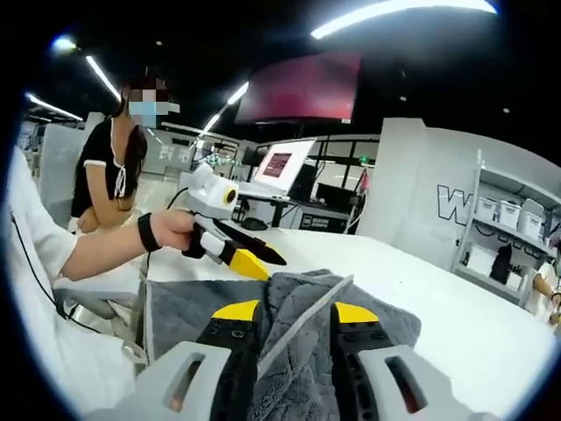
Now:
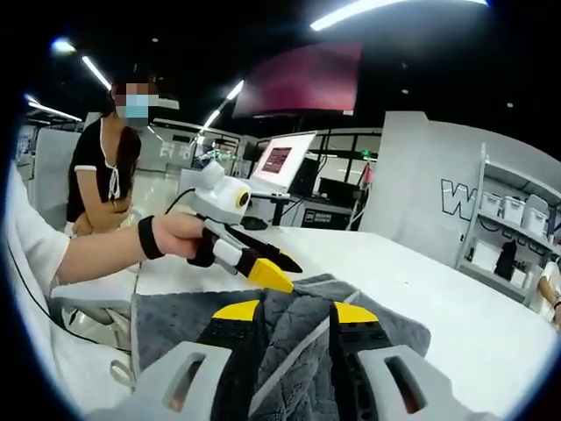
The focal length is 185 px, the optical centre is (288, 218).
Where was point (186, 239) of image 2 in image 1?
moved
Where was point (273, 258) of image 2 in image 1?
moved
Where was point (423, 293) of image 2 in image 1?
[416, 290]
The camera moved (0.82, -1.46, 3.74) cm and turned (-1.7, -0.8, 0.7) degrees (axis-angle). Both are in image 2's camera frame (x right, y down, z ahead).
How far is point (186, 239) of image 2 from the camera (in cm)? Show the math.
Match in image 1: it moved, so can't triangulate
Depth ≈ 22.6 cm
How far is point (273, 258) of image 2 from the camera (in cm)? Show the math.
Match in image 1: it moved, so can't triangulate
Depth ≈ 27.4 cm
